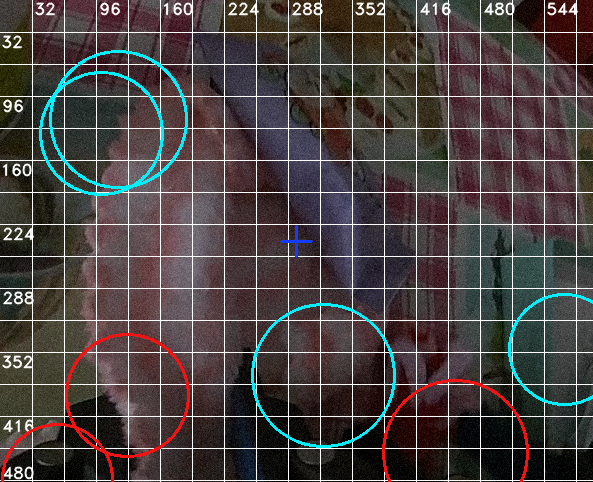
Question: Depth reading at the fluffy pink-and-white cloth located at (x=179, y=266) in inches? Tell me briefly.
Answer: Somewhere near 4.2 inches.

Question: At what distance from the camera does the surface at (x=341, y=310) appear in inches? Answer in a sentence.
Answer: That's 5.6 inches.

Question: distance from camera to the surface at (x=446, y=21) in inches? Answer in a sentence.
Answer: It's 9.9 inches away.

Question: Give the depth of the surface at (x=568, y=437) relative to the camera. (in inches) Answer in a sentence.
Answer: It's roughly 8.1 inches from the lens.

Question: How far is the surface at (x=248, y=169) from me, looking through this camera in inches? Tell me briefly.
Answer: 5.2 inches.

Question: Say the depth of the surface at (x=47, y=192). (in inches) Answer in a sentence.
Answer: I'd say 5.1 inches.

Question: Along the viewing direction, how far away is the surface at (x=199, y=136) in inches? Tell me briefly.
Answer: About 4.9 inches.

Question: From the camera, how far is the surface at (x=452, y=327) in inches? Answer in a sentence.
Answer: I'd say 7.3 inches.

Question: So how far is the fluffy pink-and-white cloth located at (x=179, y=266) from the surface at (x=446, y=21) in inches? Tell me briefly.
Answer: About 9.0 inches, straight-line.

